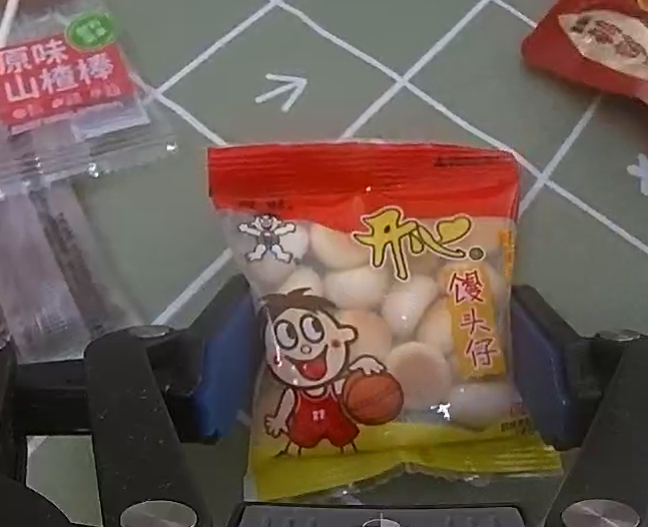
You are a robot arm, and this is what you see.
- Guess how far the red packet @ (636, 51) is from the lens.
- 20 cm
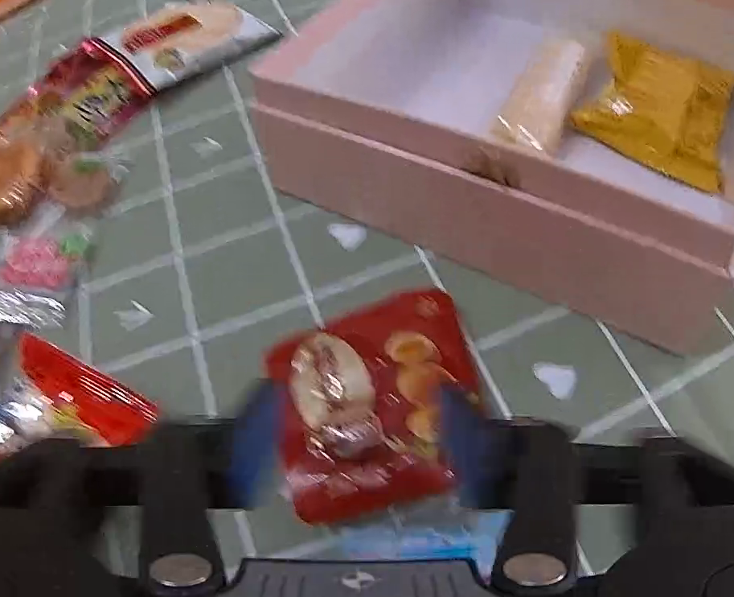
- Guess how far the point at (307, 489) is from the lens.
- 18 cm
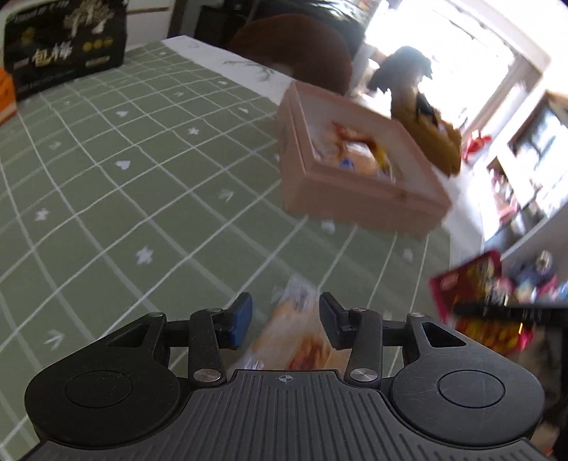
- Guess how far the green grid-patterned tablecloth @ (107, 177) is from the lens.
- 20 cm
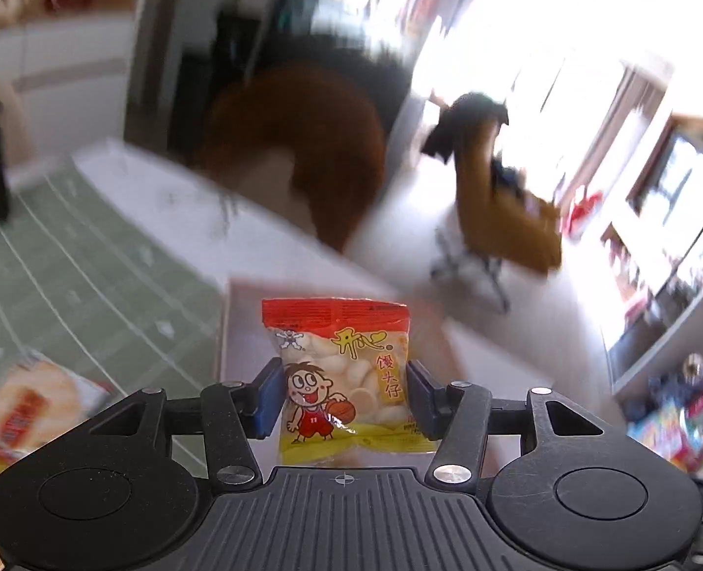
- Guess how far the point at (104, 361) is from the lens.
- 24 cm
